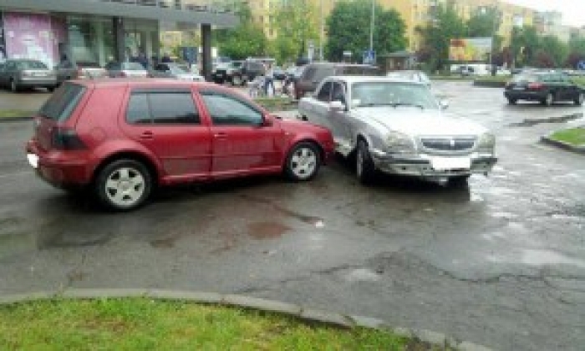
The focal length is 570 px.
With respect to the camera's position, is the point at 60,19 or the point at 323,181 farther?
the point at 60,19

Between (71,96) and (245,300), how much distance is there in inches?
157

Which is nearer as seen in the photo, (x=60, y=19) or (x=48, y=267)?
(x=48, y=267)

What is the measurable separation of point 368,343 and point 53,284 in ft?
8.94

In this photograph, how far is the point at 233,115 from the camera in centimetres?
797

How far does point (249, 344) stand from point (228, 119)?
181 inches

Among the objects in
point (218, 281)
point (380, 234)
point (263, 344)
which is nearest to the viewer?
point (263, 344)

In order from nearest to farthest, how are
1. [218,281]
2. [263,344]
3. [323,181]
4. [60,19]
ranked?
1. [263,344]
2. [218,281]
3. [323,181]
4. [60,19]

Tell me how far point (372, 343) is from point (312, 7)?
75.0 metres

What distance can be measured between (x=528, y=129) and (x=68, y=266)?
51.1ft

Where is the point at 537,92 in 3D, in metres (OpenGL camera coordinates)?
(11.49, 3.89, -26.86)

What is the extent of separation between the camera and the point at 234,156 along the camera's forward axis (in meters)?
7.95

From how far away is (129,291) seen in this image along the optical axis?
14.9 ft

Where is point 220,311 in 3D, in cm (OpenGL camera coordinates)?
(-53, -100, -420)

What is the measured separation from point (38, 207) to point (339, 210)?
12.4ft

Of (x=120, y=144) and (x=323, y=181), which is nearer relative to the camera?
(x=120, y=144)

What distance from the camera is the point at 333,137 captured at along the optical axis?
10266 millimetres

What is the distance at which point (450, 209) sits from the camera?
767cm

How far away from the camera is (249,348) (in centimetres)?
372

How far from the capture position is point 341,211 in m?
7.39

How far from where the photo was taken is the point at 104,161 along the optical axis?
270 inches

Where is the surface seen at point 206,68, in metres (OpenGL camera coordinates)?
(-6.16, 7.59, -40.88)

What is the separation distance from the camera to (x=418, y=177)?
8.19m
